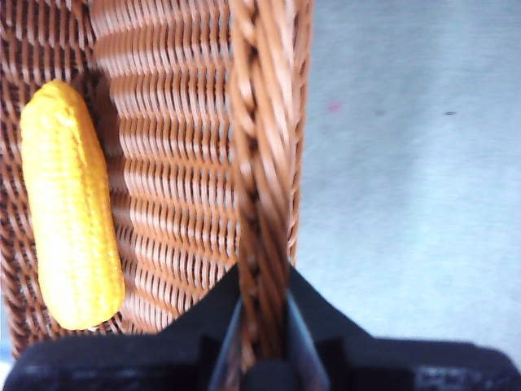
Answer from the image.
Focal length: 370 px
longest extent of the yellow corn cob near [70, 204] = 134mm
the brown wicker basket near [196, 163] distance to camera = 178mm
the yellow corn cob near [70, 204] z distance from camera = 194mm
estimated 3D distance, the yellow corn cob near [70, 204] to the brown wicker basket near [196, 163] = 74mm
